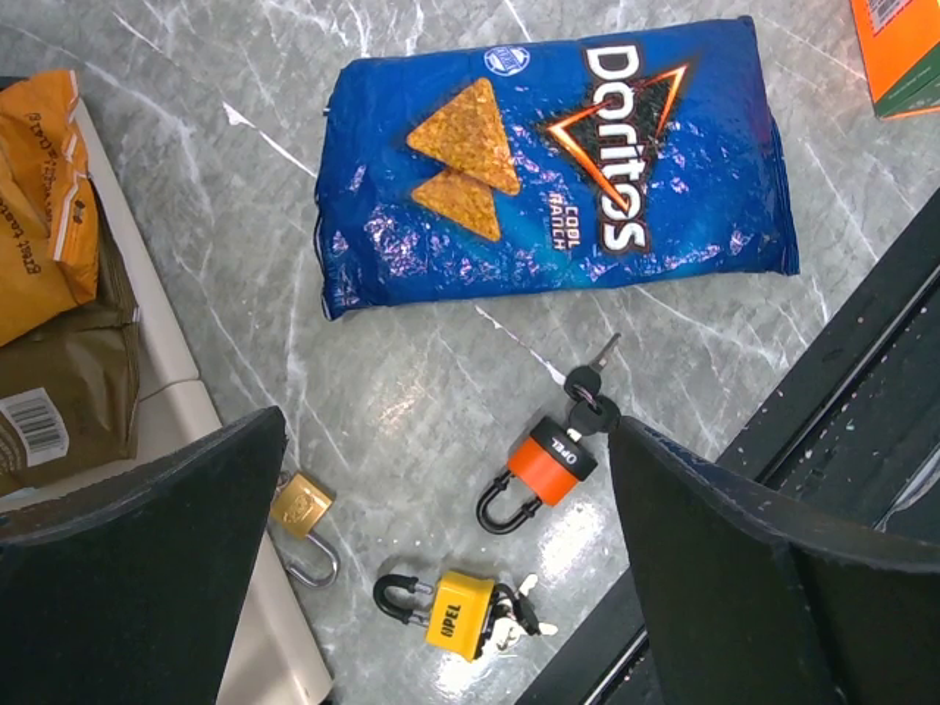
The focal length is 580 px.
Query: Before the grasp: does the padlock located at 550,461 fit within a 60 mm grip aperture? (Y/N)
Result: Y
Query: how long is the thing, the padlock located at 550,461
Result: around 87 mm
